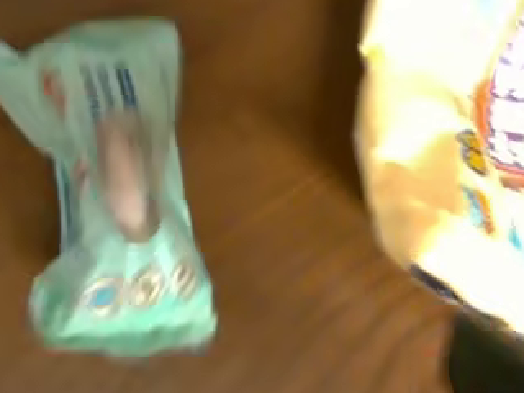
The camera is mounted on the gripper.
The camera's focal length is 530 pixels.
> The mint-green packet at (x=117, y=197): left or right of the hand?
left
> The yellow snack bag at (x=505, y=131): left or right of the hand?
right
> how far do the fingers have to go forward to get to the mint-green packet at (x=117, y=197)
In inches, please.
3in
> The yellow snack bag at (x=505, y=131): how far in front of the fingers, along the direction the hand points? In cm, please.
12cm
